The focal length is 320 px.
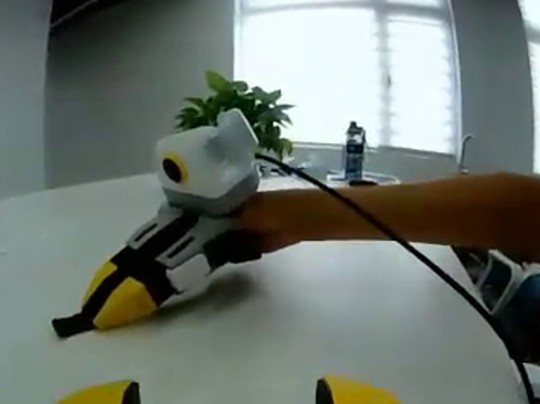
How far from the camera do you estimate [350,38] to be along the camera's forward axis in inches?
85.48

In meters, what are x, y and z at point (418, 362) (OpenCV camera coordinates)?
(0.113, 0.110, 0.196)

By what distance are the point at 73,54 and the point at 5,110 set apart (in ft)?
4.184

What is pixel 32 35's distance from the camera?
2.015 m

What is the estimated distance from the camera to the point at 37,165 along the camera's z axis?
7.628 ft

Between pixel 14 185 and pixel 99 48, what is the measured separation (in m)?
1.632

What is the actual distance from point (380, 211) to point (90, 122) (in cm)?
334.2

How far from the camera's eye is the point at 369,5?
2062 mm

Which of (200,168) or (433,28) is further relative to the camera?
(433,28)

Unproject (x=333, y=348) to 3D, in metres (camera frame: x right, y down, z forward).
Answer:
(0.049, 0.104, 0.216)

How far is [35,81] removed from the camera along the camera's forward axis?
2.162 metres

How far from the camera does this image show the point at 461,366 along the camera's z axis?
18.6cm

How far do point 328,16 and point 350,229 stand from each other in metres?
2.411

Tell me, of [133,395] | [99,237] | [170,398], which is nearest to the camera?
[133,395]

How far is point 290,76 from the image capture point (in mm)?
2358

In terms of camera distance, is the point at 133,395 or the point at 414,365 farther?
the point at 414,365

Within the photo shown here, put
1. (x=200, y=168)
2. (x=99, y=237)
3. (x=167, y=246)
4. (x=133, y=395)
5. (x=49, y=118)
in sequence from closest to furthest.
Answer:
(x=133, y=395) → (x=200, y=168) → (x=167, y=246) → (x=99, y=237) → (x=49, y=118)

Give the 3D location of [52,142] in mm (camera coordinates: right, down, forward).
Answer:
(-2512, -776, 3145)

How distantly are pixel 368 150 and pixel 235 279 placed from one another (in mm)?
2136

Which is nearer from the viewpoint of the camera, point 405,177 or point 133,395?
point 133,395

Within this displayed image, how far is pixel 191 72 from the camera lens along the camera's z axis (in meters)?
2.446

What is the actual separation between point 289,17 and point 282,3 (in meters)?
0.138

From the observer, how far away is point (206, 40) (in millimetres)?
2356
